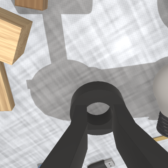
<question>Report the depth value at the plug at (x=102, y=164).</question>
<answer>0.247 metres</answer>
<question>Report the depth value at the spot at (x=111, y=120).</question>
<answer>0.195 metres</answer>
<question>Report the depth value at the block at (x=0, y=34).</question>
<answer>0.135 metres</answer>
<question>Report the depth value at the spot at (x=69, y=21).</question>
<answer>0.162 metres</answer>
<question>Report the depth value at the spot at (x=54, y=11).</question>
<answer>0.158 metres</answer>
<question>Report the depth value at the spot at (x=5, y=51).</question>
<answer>0.141 metres</answer>
